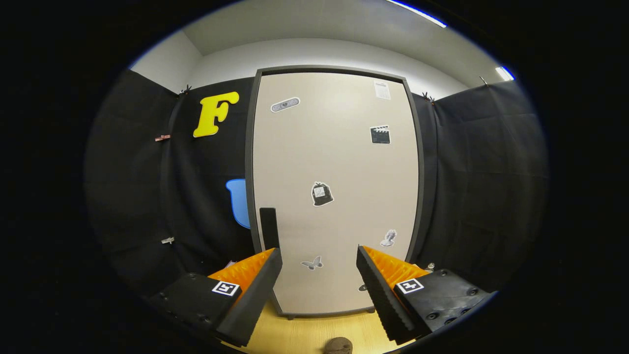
From the camera's viewpoint, the farther of the surface at (235, 248) and the surface at (295, 140) is the surface at (235, 248).
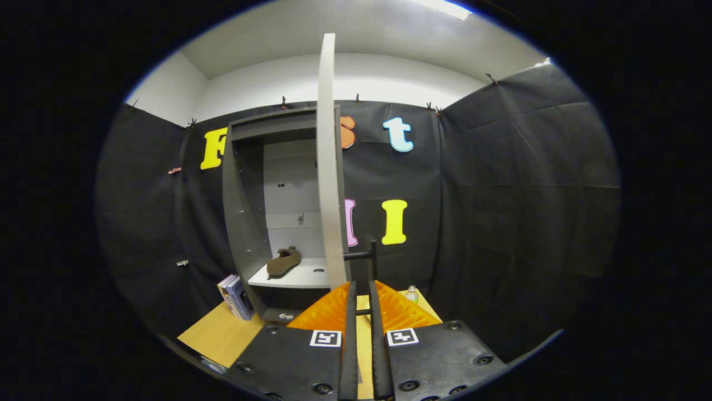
From the camera's viewpoint, the farther of the grey shoe cabinet @ (245, 223) and the small bottle @ (411, 293) is the small bottle.
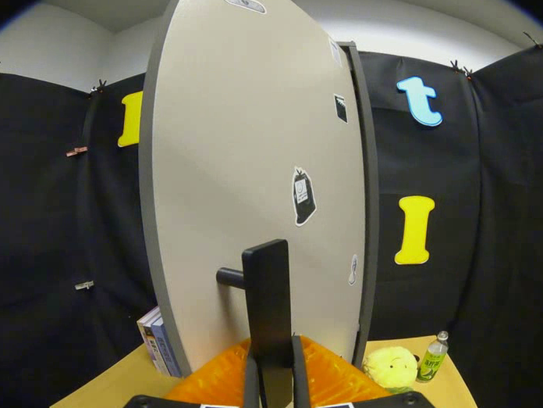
From the camera's viewpoint, the farther of the green bottle @ (431, 358) and the surface at (448, 283) is the surface at (448, 283).
